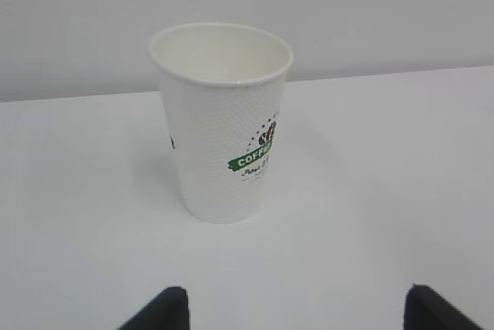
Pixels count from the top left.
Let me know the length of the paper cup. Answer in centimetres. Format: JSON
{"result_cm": 13.0}
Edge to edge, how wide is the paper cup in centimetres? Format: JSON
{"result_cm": 6.8}
